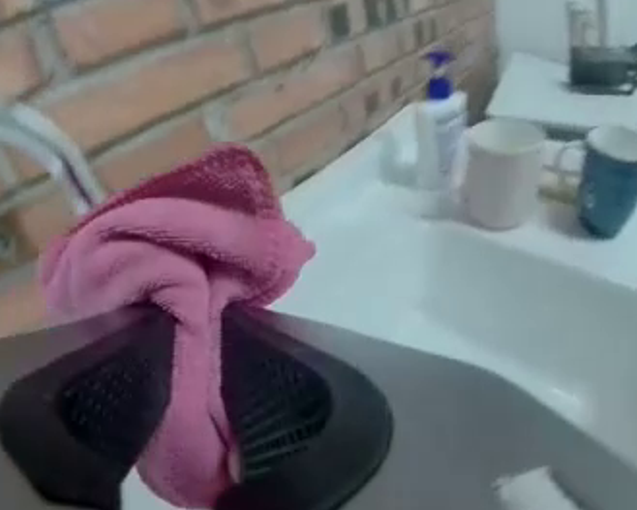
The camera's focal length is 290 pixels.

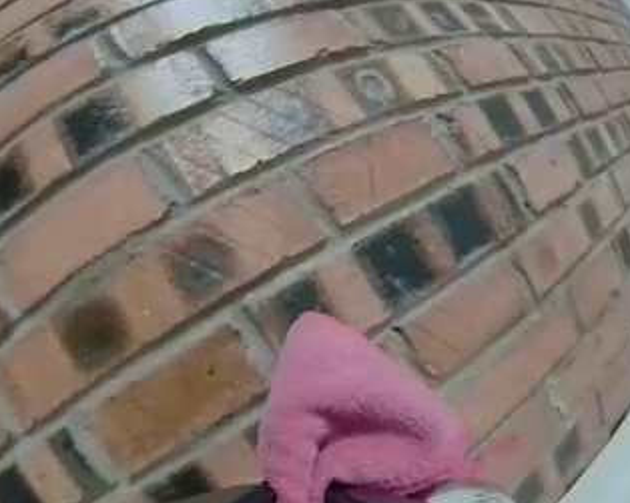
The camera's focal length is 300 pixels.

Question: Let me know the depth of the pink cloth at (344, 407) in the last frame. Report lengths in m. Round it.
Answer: 0.09 meters

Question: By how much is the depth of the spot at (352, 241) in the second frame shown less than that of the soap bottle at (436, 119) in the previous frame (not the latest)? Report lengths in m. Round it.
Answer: 0.15 meters

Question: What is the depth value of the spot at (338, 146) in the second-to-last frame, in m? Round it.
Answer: 0.39 meters

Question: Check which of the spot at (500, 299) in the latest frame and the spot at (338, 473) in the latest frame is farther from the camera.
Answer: the spot at (500, 299) in the latest frame

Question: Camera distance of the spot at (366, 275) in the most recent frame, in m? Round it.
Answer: 0.19 meters

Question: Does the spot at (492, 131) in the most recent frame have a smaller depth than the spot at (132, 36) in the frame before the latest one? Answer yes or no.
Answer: no

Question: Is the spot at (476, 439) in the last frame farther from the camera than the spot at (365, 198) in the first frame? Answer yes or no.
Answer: no

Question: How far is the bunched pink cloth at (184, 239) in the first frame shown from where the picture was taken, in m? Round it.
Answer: 0.09 meters

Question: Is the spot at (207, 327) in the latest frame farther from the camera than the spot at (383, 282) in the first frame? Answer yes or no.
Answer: no

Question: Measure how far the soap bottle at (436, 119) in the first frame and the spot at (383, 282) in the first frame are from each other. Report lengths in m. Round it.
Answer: 0.20 meters

